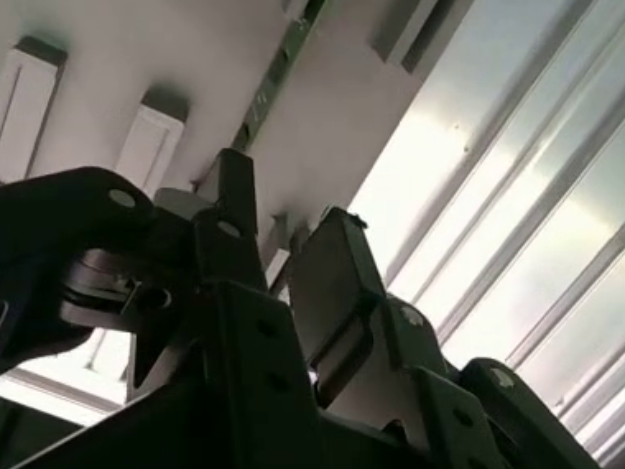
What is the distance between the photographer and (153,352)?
109 mm

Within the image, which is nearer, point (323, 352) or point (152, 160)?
point (323, 352)

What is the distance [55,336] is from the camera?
0.101 meters

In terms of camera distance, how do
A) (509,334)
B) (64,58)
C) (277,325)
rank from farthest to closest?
(509,334)
(64,58)
(277,325)

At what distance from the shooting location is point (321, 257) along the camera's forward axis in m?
0.151

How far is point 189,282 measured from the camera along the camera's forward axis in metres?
0.109

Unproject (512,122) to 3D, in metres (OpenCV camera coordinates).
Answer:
(0.076, -0.043, 0.259)

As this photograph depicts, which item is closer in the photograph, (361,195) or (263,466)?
(263,466)

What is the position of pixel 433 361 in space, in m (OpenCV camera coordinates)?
(0.021, 0.022, 0.118)

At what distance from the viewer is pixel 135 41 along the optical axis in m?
0.224

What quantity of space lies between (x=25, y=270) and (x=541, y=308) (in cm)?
26.0

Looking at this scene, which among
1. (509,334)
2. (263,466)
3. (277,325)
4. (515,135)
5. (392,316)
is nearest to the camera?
(263,466)

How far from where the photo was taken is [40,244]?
0.090 m

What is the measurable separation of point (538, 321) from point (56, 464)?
275 mm

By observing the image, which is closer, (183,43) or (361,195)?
(183,43)

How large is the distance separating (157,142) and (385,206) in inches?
3.83

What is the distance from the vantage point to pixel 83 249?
97 mm

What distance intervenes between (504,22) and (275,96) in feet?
0.279

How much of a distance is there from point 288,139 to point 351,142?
24 mm

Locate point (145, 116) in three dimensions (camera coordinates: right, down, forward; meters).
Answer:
(-0.059, -0.042, 0.227)

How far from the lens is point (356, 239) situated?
14.7 centimetres

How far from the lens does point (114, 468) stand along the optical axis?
0.224 feet

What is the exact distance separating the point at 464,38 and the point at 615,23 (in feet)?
0.176
